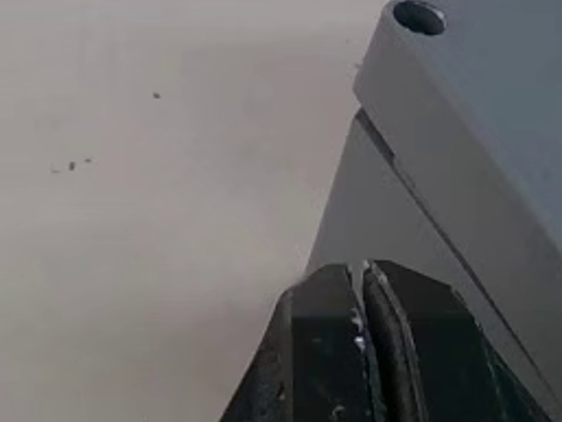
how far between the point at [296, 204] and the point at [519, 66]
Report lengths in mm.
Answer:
64 mm
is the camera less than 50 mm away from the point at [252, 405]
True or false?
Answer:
false
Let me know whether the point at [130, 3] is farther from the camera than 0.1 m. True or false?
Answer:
true
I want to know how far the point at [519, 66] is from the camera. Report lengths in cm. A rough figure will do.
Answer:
11 cm
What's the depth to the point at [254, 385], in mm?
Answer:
78 mm
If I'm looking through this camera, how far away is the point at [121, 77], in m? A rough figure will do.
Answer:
0.18 m
